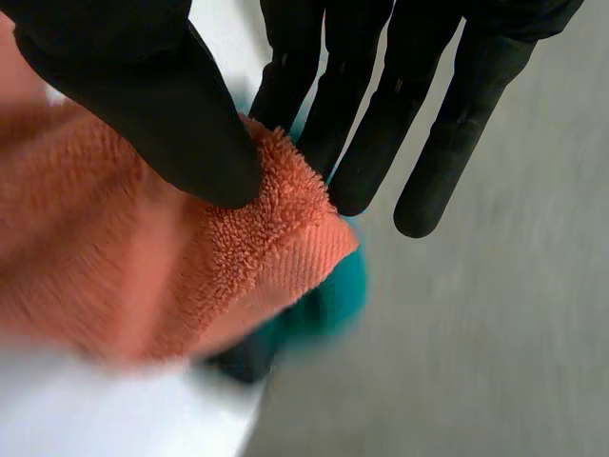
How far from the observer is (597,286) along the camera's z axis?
627 millimetres

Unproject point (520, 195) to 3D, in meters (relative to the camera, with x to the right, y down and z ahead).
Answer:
(0.351, -0.048, 0.597)

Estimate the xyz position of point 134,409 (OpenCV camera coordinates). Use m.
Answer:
(-0.096, 0.106, 0.214)

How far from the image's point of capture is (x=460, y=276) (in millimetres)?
689

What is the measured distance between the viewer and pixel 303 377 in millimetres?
923

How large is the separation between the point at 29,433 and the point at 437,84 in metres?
0.595

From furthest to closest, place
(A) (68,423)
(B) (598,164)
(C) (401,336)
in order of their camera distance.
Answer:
1. (C) (401,336)
2. (B) (598,164)
3. (A) (68,423)

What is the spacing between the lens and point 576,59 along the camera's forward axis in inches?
19.73

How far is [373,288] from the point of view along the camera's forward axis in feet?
2.468

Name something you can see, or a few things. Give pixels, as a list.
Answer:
- orange towel [133, 267]

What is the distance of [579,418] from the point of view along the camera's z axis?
2.466 ft

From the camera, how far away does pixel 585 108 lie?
1.715ft

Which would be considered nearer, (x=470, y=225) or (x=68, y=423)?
(x=68, y=423)

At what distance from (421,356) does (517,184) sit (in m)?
0.408

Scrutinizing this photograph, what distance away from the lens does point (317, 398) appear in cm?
94.1

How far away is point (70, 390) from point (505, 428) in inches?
36.27

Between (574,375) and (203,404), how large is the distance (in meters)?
0.762

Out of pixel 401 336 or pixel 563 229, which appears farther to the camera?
pixel 401 336
